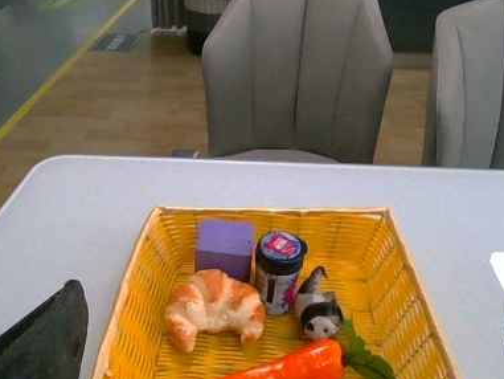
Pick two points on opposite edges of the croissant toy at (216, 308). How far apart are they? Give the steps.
Physical size ~ 9.5 cm
Opposite edges: (164, 315), (261, 302)
Apparent size = sqrt((261 - 164)**2 + (315 - 302)**2) = 98 px
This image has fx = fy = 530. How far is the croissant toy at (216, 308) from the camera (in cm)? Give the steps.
Depth = focal length * physical size / apparent size = 530 * 9.5 / 98 = 51.4 cm
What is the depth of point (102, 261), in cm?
64.1
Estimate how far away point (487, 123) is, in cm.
109.4
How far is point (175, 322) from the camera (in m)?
0.49
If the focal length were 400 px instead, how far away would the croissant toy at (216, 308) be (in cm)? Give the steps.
Depth = focal length * physical size / apparent size = 400 * 9.5 / 98 = 38.8 cm
